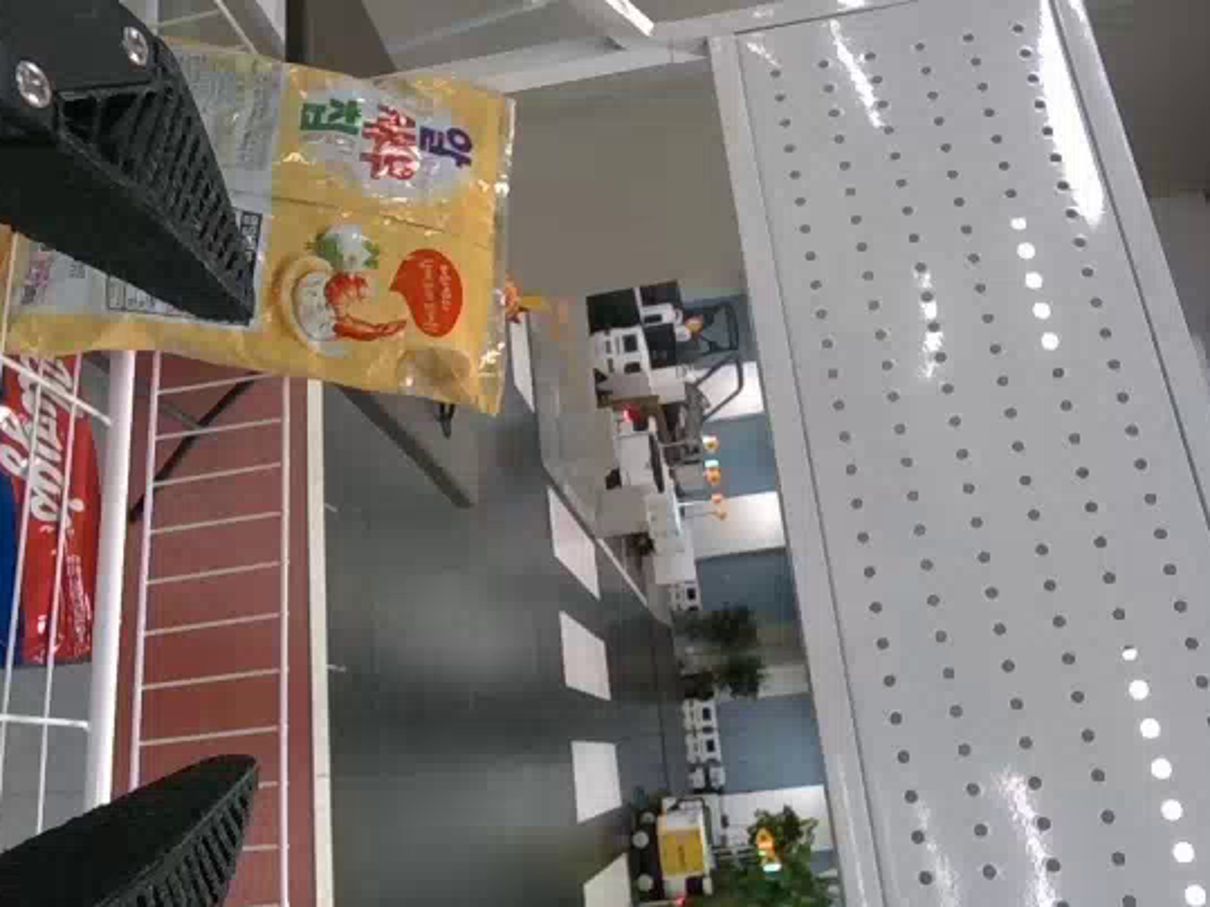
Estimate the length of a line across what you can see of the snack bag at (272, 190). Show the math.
True size ≈ 15.8 cm
Edge pixels: (250, 367), (289, 66)
Apparent size = sqrt((289 - 250)^2 + (367 - 66)^2) = 304 px
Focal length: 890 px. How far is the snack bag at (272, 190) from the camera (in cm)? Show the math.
Distance = focal length * true size / apparent size = 890 * 15.8 / 304 = 46.3 cm
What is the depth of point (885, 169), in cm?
44.2
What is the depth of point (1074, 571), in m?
0.379
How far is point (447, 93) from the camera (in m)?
0.475
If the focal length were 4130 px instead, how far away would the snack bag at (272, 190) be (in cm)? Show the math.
Distance = focal length * true size / apparent size = 4130 * 15.8 / 304 = 214.7 cm
